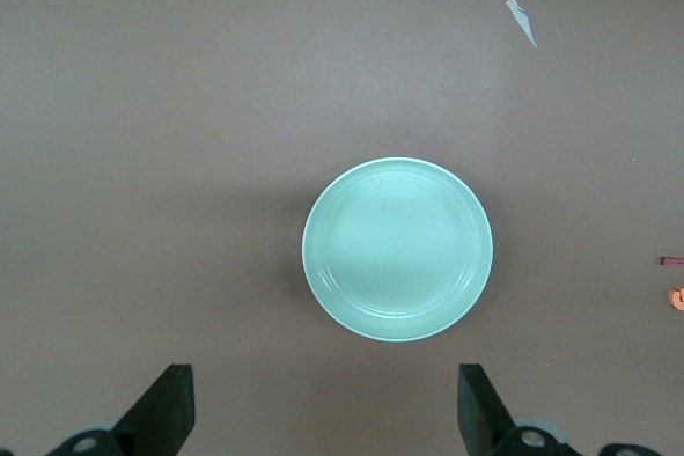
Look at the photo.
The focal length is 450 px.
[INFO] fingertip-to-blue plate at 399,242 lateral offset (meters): 0.06 right
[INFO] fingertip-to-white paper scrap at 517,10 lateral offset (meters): 0.17 right
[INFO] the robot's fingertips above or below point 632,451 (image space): above
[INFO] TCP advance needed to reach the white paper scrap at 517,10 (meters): 0.31
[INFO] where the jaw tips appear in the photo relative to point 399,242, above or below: below
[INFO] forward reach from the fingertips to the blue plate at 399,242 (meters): 0.32
